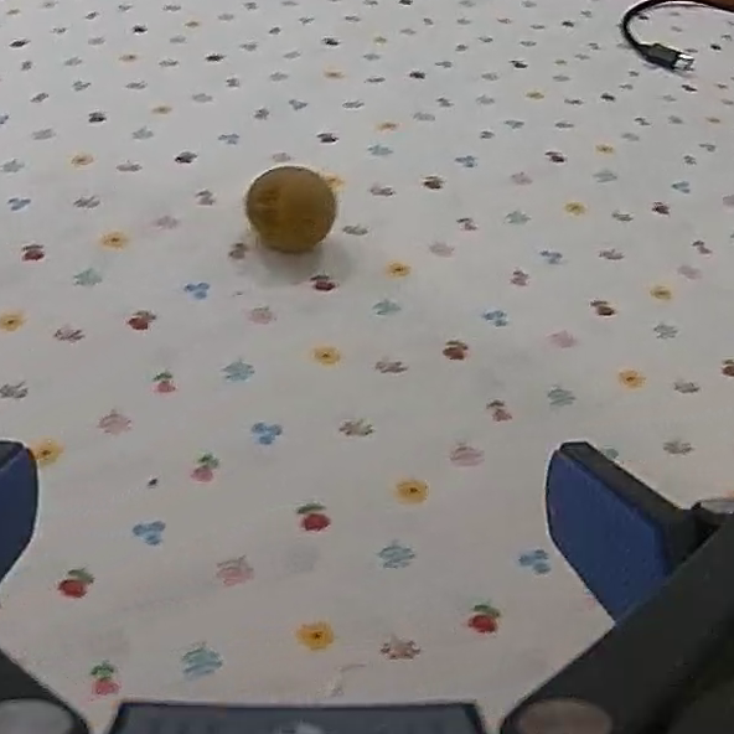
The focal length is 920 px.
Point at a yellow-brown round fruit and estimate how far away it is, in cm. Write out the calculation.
Pixel: (289, 206)
Edges: (259, 176), (323, 240)
Size in pixels = sqrt((323 - 259)^2 + (240 - 176)^2) = 91 px
Physical size ≈ 2.8 cm
Distance = focal length * physical size / size in pixels = 920 * 2.8 / 91 = 28.3 cm
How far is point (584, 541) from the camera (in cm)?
12.2
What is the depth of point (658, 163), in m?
0.354
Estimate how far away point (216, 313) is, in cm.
26.2
